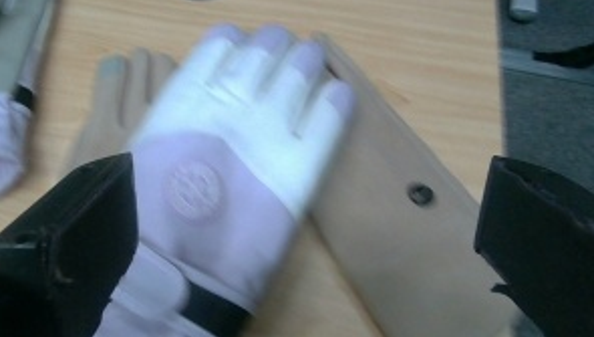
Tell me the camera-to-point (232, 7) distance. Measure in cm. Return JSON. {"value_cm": 36.3}
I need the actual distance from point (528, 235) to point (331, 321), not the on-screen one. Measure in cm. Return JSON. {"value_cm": 15.6}
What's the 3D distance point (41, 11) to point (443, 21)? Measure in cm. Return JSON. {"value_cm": 32.0}
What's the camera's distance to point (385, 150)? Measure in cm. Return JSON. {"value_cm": 26.5}
